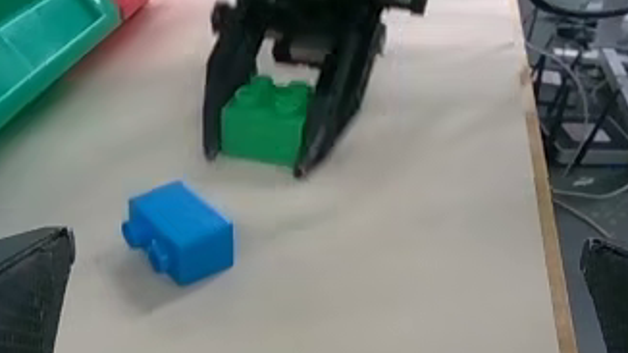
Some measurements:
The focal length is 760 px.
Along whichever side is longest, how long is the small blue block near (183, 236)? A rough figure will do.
Approximately 36 mm.
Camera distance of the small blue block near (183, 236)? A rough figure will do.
Approximately 222 mm.
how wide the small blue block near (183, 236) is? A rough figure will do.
Approximately 26 mm.
